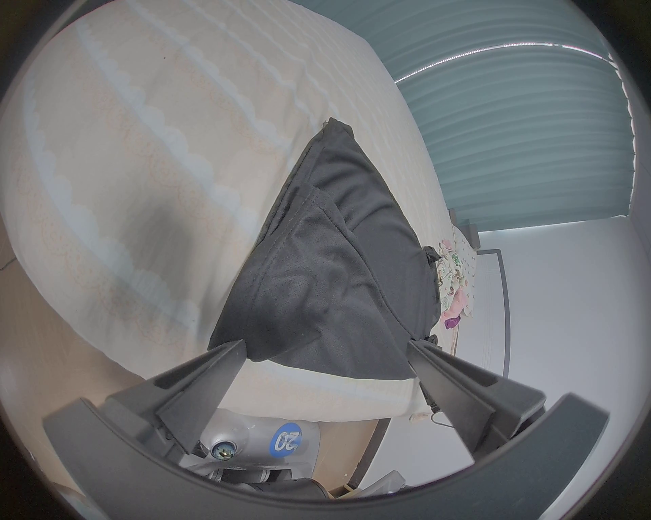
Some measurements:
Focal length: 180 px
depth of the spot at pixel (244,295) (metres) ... 0.11
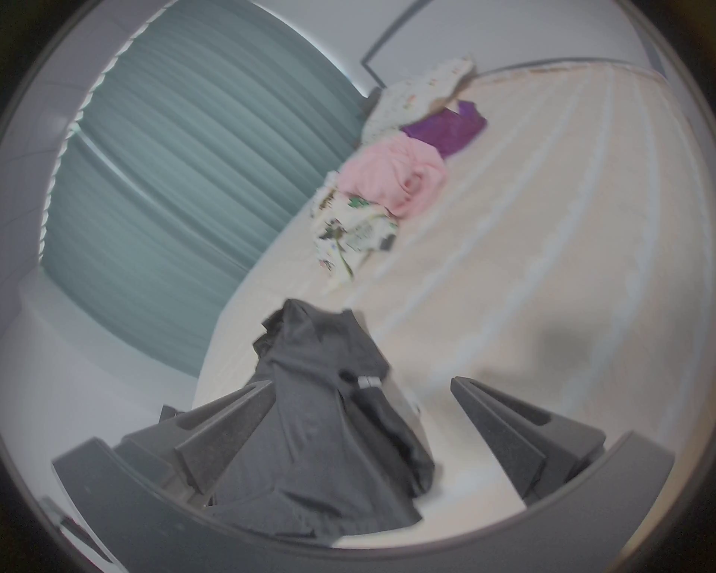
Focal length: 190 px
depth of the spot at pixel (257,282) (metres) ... 0.79
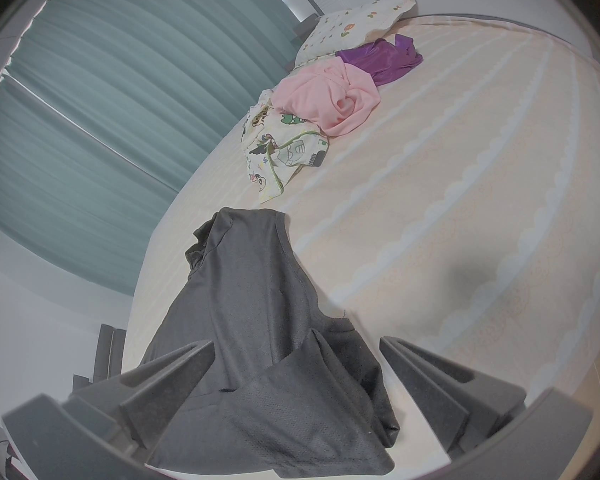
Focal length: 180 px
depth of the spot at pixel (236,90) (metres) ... 1.14
